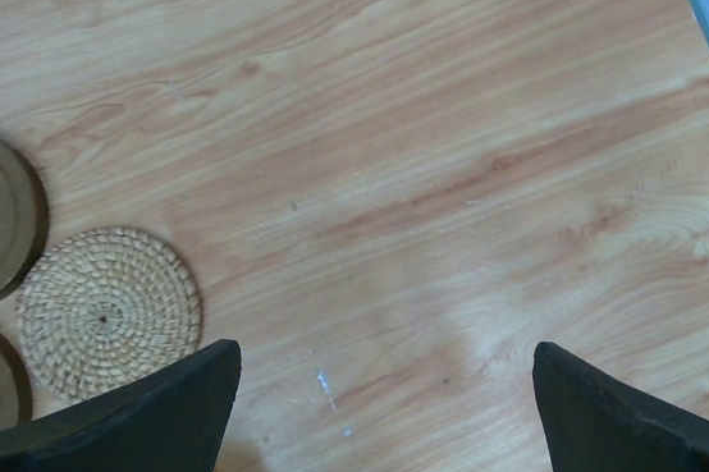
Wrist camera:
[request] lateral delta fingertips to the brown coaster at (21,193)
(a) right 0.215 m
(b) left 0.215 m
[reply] b
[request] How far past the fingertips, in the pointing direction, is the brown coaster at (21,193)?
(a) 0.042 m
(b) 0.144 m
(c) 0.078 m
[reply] b
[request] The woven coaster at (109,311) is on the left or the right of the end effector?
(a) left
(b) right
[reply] a
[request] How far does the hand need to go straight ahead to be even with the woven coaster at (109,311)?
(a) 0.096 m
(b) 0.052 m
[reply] a
